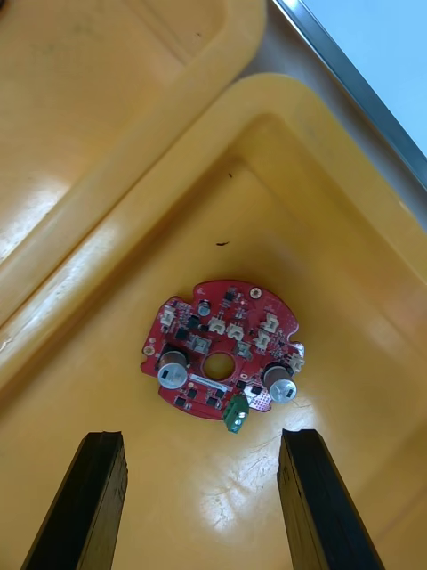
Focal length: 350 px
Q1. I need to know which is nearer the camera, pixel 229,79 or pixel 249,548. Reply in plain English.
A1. Looks like pixel 229,79.

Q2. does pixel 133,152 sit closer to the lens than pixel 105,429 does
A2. Yes.

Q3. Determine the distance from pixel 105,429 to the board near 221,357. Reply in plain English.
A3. Somewhere around 8.4 centimeters.

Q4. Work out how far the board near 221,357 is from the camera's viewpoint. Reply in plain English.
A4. I'd say 21.2 centimeters.

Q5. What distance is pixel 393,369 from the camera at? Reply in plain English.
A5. Depth: 23.4 centimeters.

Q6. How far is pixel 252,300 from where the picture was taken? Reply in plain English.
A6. 19.8 centimeters from the camera.

